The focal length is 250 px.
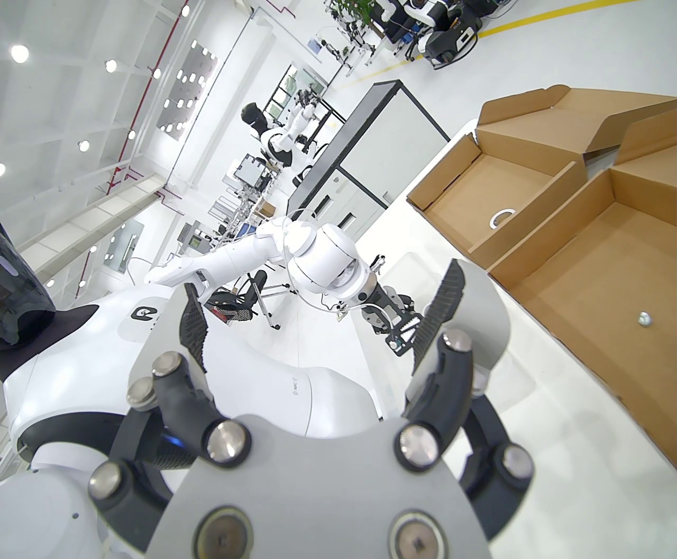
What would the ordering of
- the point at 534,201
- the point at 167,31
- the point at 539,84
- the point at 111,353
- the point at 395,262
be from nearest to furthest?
1. the point at 111,353
2. the point at 534,201
3. the point at 395,262
4. the point at 539,84
5. the point at 167,31

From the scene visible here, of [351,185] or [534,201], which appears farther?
[351,185]

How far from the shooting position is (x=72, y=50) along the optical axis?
3.432 meters

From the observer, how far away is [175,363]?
8.1cm

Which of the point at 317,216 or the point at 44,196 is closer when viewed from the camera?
the point at 317,216

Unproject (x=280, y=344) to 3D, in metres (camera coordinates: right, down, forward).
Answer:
(-0.576, 0.922, 3.219)

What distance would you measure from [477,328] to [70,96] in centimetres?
632.6

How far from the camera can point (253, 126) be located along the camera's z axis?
195.2cm

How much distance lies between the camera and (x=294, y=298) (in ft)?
11.340

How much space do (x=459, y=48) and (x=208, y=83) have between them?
16.044ft

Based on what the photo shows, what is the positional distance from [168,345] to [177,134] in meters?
7.098

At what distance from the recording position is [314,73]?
4.919 meters

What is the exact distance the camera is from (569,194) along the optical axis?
38.5cm

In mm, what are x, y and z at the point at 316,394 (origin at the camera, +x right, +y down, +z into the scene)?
(-19, 245, 507)

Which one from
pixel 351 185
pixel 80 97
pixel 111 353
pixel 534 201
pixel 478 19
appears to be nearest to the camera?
pixel 111 353

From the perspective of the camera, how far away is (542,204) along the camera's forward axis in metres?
0.391

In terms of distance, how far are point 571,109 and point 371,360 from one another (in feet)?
2.463

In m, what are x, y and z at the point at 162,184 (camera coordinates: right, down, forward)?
(-3.791, -2.042, 5.885)

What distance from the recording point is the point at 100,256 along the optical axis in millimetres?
5644

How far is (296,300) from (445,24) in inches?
139.76

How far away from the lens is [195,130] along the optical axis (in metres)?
5.411

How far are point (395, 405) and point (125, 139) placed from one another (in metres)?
7.382

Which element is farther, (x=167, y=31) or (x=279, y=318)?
(x=167, y=31)
